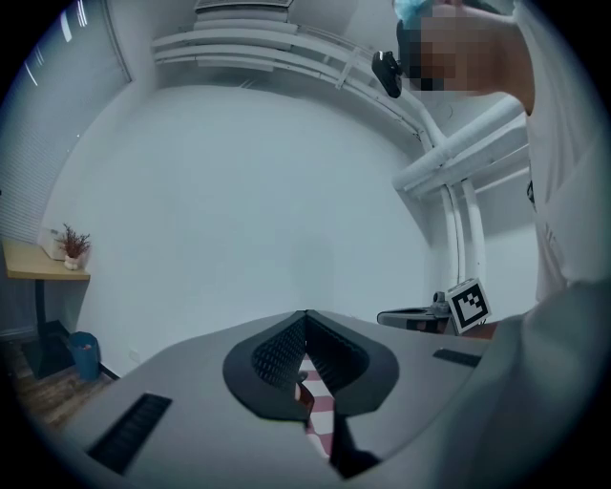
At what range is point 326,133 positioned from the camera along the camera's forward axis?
101.1 centimetres

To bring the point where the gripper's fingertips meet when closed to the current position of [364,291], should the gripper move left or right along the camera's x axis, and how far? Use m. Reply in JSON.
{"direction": "right", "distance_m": 0.373}

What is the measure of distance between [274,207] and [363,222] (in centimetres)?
59.4

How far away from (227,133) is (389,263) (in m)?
1.474

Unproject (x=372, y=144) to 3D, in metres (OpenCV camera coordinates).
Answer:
(0.658, -0.948, 1.157)

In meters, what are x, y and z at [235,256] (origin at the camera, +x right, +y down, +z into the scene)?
(-0.352, 0.069, 0.692)

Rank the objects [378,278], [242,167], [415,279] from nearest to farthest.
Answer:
[242,167]
[378,278]
[415,279]

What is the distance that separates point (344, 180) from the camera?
96.0 cm

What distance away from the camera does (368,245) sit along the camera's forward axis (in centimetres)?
91.9

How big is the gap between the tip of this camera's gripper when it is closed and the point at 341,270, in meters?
0.764

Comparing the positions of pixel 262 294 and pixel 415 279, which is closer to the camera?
pixel 262 294

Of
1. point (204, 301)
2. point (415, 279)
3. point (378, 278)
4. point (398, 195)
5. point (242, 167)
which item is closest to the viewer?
point (204, 301)

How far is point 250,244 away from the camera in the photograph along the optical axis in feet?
2.375

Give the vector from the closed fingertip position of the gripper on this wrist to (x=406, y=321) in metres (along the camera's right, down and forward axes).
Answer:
(0.157, 0.074, 0.079)

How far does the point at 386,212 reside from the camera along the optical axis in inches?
40.38

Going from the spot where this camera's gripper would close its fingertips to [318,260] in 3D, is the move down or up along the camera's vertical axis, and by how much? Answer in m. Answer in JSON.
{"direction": "down", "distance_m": 0.045}

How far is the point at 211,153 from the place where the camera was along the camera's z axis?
0.736 m

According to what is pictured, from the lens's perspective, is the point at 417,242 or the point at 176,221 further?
the point at 417,242

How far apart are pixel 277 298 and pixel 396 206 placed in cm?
115.3

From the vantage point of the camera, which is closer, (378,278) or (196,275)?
(196,275)

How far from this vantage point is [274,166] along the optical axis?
2.734ft

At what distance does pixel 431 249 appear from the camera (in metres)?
1.151

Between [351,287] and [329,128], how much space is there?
50.23 inches

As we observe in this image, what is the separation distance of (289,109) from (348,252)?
4.170 ft

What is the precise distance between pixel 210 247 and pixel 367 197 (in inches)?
41.94

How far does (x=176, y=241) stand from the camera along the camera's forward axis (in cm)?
61.4

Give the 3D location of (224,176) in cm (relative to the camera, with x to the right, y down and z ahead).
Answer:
(-46.6, -39.2, 74.0)
